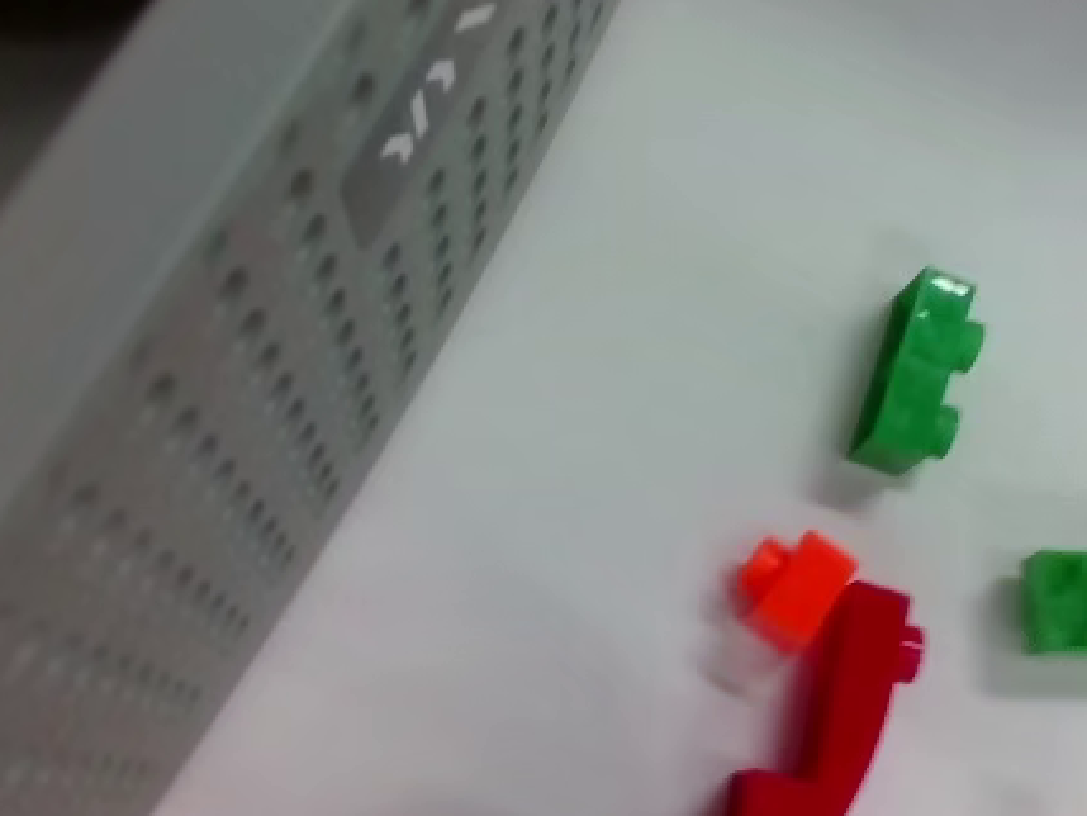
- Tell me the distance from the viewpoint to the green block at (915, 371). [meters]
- 0.249 meters.
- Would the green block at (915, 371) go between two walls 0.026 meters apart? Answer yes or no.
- Yes.
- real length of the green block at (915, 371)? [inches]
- 1.3 inches.
